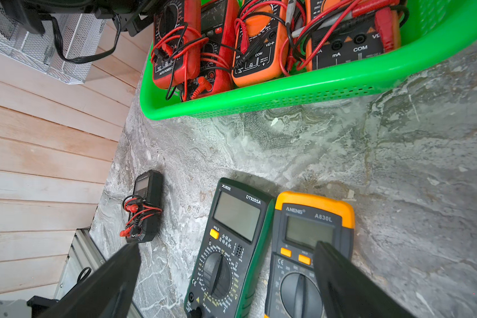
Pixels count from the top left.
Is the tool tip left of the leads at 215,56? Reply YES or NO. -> NO
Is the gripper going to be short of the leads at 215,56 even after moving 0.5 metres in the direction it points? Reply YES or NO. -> NO
